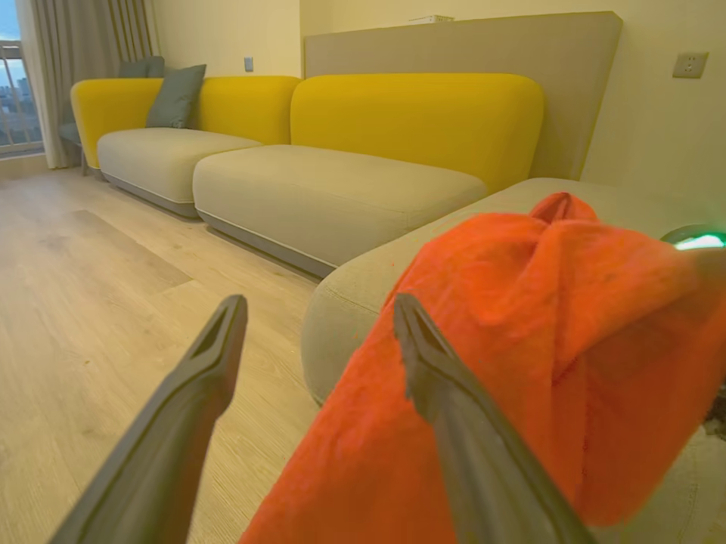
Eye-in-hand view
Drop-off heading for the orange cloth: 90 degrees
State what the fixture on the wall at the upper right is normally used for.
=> It is a wall socket, used for plugging in electrical devices.
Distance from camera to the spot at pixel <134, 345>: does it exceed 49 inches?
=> no
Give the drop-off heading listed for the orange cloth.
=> 90 degrees
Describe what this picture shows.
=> A gripper's two dark fingers reach toward a bright orange cloth beside a yellow and beige sectional sofa in a room with a light wood floor.
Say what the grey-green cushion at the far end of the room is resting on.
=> The cushion is resting on the sofa.
